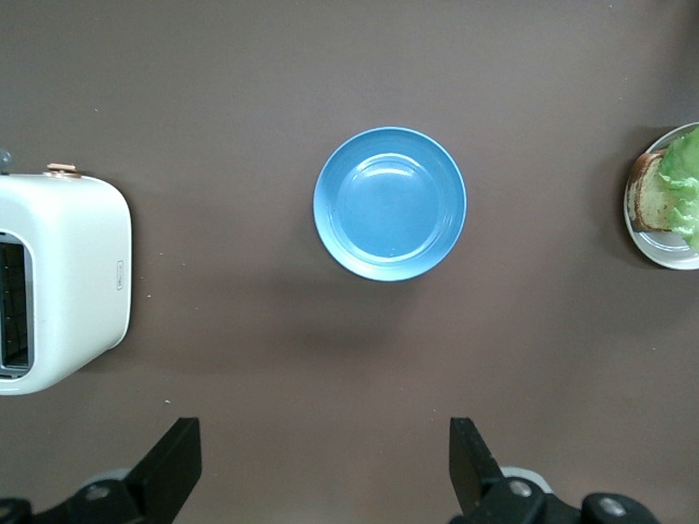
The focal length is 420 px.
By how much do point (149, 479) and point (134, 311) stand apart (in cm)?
53.0

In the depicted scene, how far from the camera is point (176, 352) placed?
597 mm

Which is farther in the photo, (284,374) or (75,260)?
(284,374)

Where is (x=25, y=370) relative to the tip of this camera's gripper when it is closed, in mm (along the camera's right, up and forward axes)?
(-325, -44, 265)

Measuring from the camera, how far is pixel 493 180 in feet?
1.878

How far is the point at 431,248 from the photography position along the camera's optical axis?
22.44 inches

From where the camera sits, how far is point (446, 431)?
0.640 m

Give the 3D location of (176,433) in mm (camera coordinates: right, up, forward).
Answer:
(-57, -54, 136)

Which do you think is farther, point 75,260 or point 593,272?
point 593,272

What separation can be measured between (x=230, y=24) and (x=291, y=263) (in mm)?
310

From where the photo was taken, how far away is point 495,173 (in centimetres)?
57.1

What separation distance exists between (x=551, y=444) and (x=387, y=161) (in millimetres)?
502

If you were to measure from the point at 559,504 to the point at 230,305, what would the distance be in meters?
0.531

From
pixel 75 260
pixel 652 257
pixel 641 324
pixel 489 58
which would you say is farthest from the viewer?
pixel 641 324

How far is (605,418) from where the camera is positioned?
64.8 centimetres

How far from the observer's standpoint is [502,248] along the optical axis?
0.591 meters

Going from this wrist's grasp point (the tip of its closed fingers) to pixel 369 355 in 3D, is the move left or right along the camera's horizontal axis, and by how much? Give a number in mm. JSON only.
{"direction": "right", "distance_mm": 34}

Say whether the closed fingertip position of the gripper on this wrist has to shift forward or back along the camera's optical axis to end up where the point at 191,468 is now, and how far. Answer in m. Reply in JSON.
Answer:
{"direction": "back", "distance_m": 0.021}

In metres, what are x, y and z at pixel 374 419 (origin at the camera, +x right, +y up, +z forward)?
(0.031, -0.229, 0.631)

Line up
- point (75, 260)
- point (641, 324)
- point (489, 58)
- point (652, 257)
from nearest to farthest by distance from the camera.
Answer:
1. point (75, 260)
2. point (489, 58)
3. point (652, 257)
4. point (641, 324)

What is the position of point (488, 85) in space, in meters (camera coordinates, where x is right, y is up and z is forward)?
(0.177, 0.236, 0.549)

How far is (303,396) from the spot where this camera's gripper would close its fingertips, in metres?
0.477

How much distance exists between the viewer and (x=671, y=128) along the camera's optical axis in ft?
1.867

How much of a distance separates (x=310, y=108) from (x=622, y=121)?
0.417 metres

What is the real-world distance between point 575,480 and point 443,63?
2.161 ft

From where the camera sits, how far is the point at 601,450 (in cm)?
65.8
